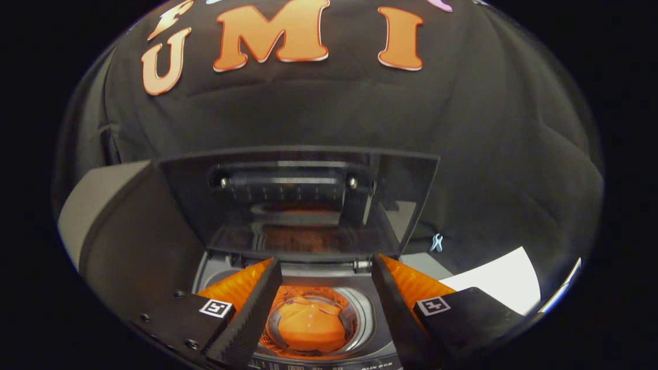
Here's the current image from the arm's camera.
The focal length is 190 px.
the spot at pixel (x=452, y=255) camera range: 0.975 metres
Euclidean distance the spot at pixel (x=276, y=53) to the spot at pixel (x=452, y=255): 1.531 metres
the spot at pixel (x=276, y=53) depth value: 0.422 metres
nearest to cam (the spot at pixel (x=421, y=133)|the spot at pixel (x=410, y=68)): the spot at pixel (x=410, y=68)
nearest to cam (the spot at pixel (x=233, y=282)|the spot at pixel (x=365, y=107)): the spot at pixel (x=233, y=282)
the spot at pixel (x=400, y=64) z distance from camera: 0.468 metres
